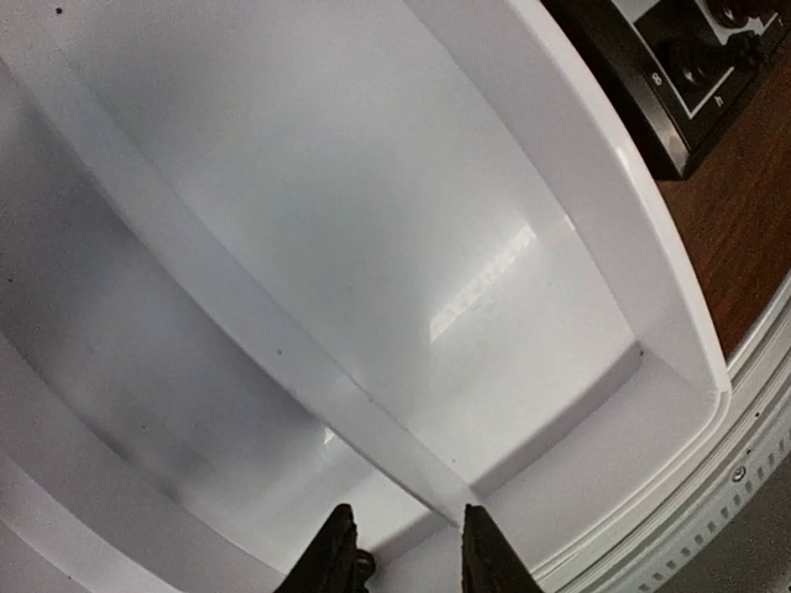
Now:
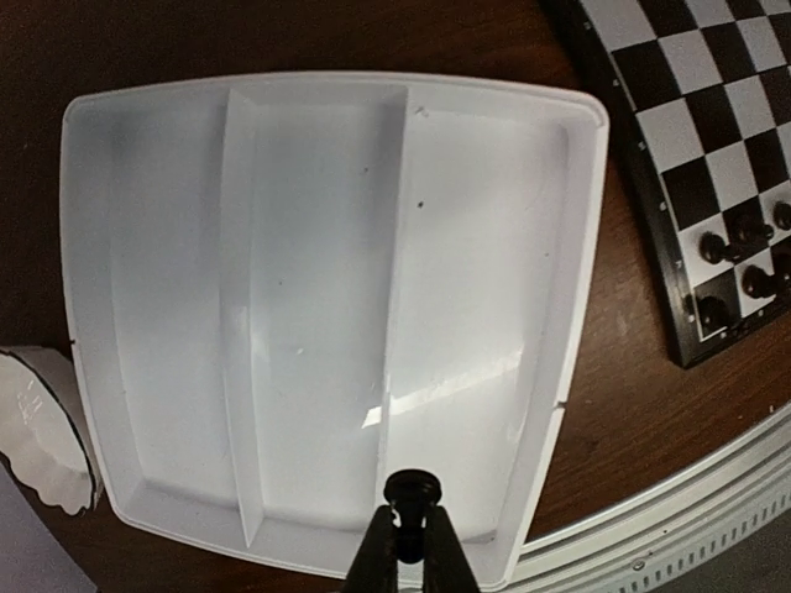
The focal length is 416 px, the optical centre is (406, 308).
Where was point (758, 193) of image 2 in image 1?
out of view
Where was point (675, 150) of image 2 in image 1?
out of view
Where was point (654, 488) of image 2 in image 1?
[732, 361]
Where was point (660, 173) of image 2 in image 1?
out of view
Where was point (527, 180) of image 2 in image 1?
out of view
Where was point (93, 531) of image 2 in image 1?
out of view
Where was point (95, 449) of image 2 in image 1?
out of view
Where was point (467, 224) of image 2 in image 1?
[238, 13]
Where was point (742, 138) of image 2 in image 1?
out of view
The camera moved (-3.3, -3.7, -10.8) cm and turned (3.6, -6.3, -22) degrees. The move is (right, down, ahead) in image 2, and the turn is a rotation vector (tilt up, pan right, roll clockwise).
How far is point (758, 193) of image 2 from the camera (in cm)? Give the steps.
Same point in image 1: out of view, so can't triangulate
Estimated depth ≈ 16.8 cm
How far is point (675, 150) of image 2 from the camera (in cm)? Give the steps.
Same point in image 1: out of view, so can't triangulate
Estimated depth ≈ 16.8 cm
